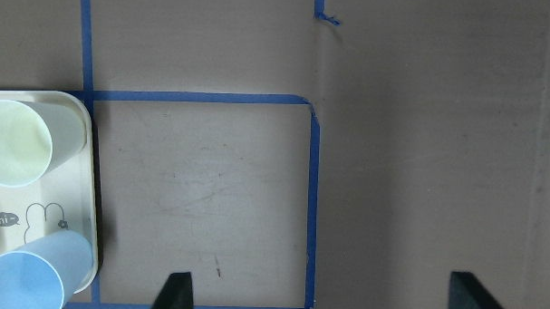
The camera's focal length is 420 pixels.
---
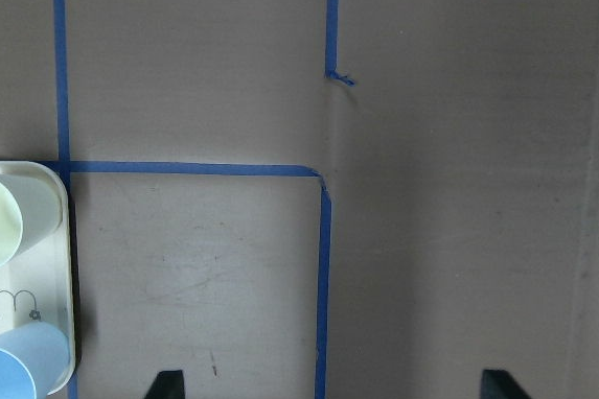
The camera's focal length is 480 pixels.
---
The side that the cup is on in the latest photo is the left.
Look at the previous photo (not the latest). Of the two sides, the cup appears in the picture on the left.
